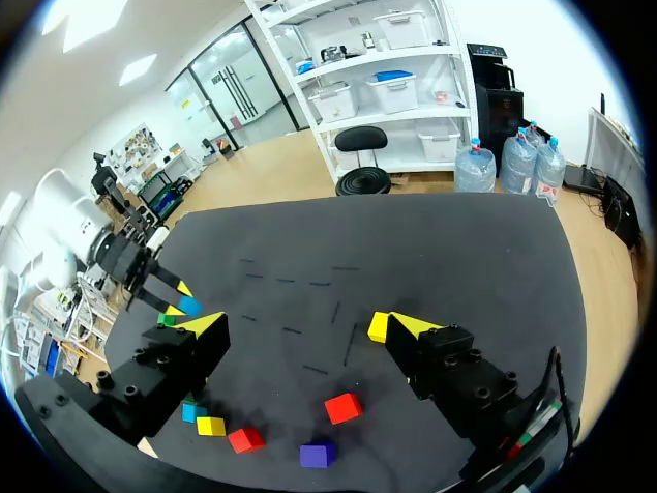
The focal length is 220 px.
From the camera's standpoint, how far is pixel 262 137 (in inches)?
148.98

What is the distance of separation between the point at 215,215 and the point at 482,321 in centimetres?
73.5

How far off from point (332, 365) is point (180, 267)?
517mm

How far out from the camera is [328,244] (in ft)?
1.285

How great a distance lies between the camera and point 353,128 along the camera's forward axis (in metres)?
1.117

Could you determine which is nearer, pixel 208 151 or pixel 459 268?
pixel 459 268

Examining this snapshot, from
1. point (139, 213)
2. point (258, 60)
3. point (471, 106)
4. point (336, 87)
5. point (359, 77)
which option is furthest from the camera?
point (258, 60)

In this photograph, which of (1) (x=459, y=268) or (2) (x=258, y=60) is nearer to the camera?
(1) (x=459, y=268)

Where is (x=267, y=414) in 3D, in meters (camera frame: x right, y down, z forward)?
(-0.077, 0.228, 0.221)

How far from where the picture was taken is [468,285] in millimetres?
250

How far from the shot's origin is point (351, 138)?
1.115m

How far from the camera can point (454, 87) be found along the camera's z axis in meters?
1.125

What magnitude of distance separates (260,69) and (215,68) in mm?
986

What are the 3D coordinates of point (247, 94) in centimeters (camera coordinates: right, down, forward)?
(-143.4, -277.3, 308.6)

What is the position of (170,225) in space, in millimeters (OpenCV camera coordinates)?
(-2679, -344, 2998)

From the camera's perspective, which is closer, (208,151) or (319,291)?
(319,291)

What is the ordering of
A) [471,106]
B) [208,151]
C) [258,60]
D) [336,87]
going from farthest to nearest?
[208,151]
[258,60]
[336,87]
[471,106]

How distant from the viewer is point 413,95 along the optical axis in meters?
1.029

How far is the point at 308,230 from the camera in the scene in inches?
17.12

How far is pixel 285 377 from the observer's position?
10.05 inches

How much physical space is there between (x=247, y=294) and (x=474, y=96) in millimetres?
1479

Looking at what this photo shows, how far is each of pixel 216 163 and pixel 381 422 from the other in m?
5.280

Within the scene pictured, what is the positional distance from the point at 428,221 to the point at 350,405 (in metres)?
0.301
